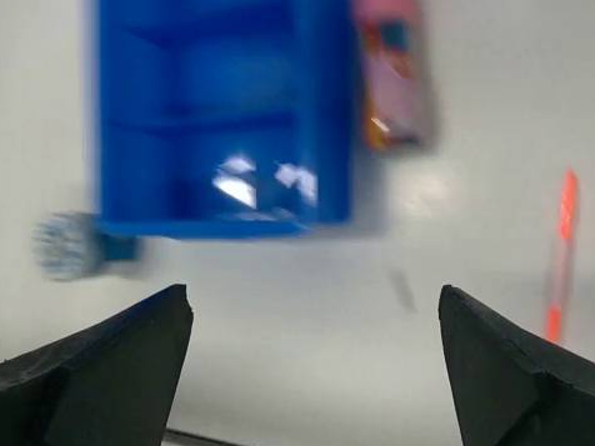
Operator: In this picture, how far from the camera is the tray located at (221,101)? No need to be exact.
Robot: Looks like 0.43 m.
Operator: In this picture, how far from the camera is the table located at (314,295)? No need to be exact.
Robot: Looks like 0.40 m.
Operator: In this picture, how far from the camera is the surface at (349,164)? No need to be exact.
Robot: Looks like 0.38 m.
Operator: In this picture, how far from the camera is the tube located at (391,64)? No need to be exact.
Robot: Looks like 0.33 m.
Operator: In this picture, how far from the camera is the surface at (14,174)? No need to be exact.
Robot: Looks like 0.56 m.
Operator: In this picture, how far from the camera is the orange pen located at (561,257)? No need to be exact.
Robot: Looks like 0.32 m.
